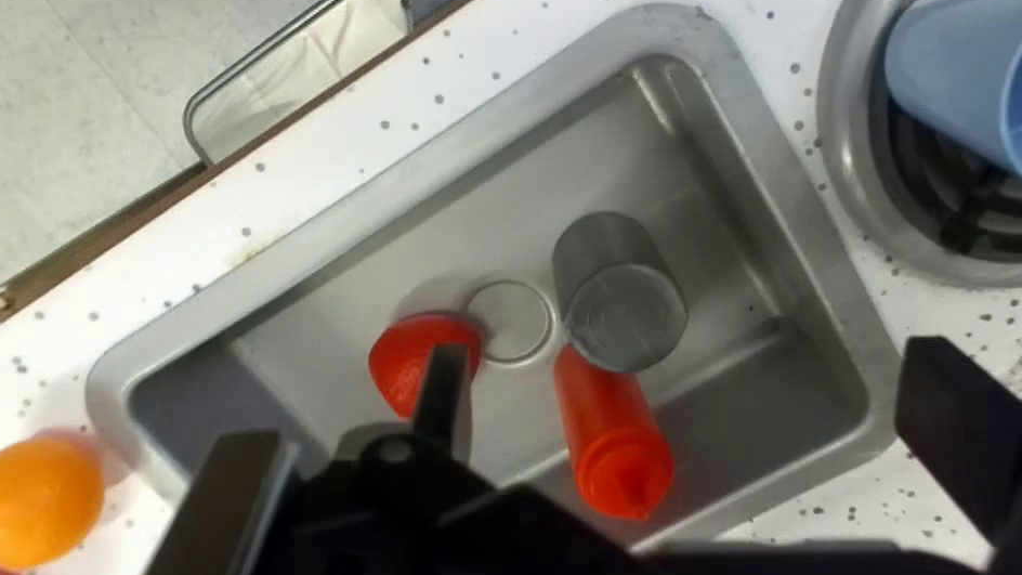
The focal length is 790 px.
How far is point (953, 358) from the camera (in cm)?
14.5
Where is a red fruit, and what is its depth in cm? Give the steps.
Position in the image: (397, 357)
Edge pixels: (376, 386), (474, 324)
Apparent size = √((474 - 376)² + (386 - 324)²) = 116 px
True size ≈ 4.7 cm
Depth = focal length · true size / apparent size = 790 · 4.7 / 116 = 32.0 cm
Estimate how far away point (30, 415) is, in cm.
27.6
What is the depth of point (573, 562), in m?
0.09
